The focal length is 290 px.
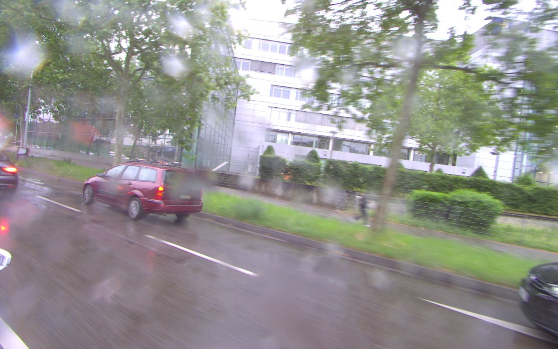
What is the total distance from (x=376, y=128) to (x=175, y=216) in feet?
25.9

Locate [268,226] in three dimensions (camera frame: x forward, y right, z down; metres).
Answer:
(8.42, -0.33, 1.24)

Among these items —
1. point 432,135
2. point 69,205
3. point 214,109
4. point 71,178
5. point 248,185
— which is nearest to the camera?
point 69,205

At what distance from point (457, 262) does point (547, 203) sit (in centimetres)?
2000

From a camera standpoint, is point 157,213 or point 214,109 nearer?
point 157,213

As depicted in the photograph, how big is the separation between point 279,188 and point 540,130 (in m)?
14.8

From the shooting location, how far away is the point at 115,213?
8060mm

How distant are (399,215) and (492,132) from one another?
11.0m

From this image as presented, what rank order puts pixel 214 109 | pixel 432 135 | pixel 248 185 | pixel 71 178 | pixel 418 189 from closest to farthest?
pixel 71 178
pixel 214 109
pixel 418 189
pixel 248 185
pixel 432 135

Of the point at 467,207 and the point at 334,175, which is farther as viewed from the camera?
the point at 334,175

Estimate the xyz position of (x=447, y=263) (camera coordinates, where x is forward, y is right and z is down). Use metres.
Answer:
(6.38, 3.73, 1.74)

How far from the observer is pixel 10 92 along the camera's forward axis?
2203 centimetres

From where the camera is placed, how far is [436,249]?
7696 millimetres

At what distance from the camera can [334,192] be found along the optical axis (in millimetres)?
18591

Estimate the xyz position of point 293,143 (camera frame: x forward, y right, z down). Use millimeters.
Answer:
(51461, 2367, -6655)

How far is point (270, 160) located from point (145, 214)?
14769 mm

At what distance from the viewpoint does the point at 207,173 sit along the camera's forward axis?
26.8m

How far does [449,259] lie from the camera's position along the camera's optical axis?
6895mm

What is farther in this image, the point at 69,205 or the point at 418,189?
the point at 418,189

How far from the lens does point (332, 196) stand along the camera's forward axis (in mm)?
18716

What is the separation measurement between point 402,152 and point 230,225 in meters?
5.59

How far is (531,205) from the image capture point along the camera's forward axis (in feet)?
66.4

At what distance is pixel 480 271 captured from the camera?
593 centimetres
